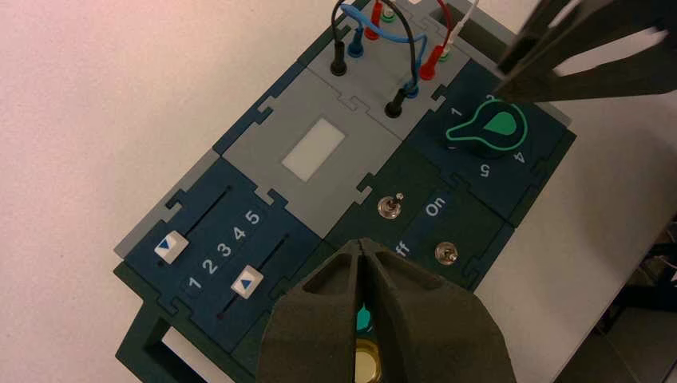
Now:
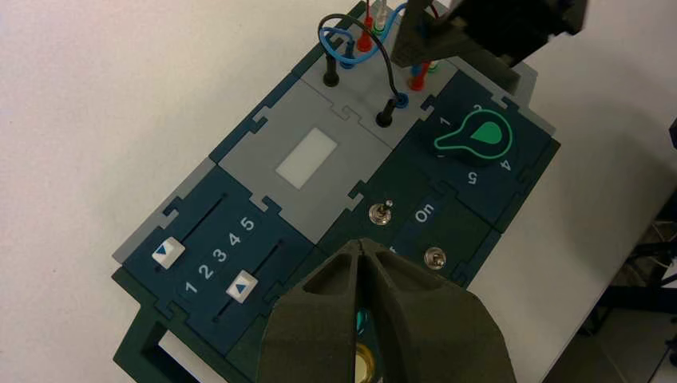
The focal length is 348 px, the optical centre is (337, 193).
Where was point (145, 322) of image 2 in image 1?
[148, 318]
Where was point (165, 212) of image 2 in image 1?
[168, 205]
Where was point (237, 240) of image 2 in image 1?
[242, 234]
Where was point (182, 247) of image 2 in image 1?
[185, 241]
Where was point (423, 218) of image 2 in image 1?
[434, 211]
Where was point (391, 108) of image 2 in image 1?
[401, 97]
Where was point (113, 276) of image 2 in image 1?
[115, 271]
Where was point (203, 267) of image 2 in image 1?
[207, 262]
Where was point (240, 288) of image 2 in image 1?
[245, 283]
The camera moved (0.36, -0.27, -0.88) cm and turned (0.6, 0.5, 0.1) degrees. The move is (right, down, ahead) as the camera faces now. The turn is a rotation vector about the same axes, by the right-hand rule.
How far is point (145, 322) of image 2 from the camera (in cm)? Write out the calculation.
In image 1: (148, 318)
Lens distortion: small
With the camera's turn undone = (148, 318) rotated by (-0.6, -0.5, -0.1) degrees = (144, 323)
Disparity in x = 144 - 145 = -1 px, too small to triangulate
Depth ≈ 24.1 cm
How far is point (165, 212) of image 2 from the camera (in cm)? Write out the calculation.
In image 1: (168, 205)
Lens distortion: small
With the camera's turn undone = (168, 205) rotated by (-0.6, -0.5, -0.1) degrees = (164, 209)
Disparity in y = 209 - 212 = -3 px, too small to triangulate
Depth ≈ 25.9 cm
